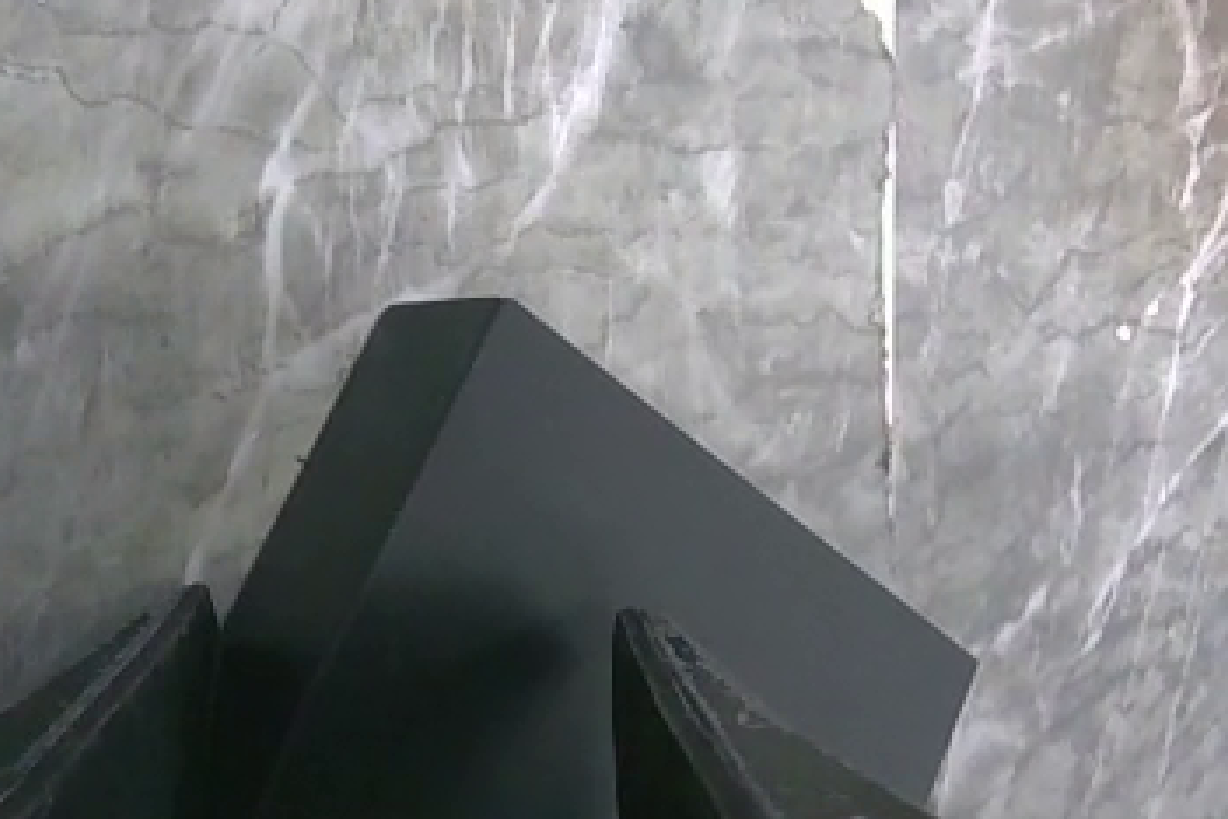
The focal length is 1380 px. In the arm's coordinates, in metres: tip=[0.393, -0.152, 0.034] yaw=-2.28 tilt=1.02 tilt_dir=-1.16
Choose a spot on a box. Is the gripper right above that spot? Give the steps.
Box: at (474, 680)
Spot straight below the gripper: (413, 637)
Offset right in the image ≈ 0.004 m
Offset up in the image ≈ -0.005 m
Image right, in the arm's axes = (cos(yaw), sin(yaw)) = (cos(-2.28), sin(-2.28)) = (-0.651, -0.759)
Image up, in the arm's axes = (-sin(yaw), cos(yaw)) = (0.759, -0.651)
Move = offset right × image right + offset up × image up = 0.004 × (-0.651, -0.759) + (-0.005) × (0.759, -0.651) = (-0.006, 0.000) m
Target = tip + move = (0.393, -0.152) + (-0.006, 0.000) = (0.387, -0.152) m
Distance to move = √((-0.006)² + 0.000²) = 0.006 m
Lined up (within 0.02 m)? 0.006 < 0.02, so yes
